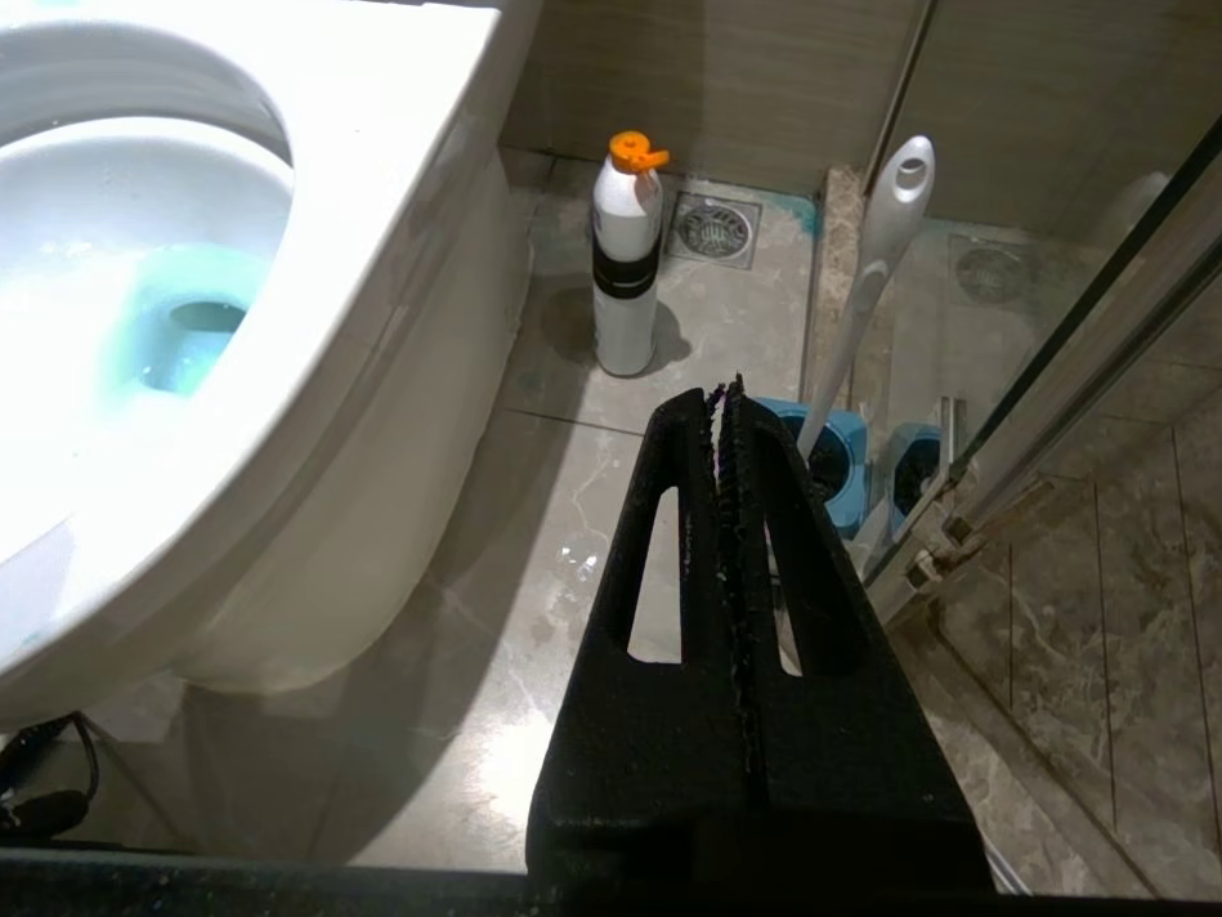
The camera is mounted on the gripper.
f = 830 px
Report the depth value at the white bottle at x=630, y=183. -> 0.658 m
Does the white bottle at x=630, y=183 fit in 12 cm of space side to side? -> Yep
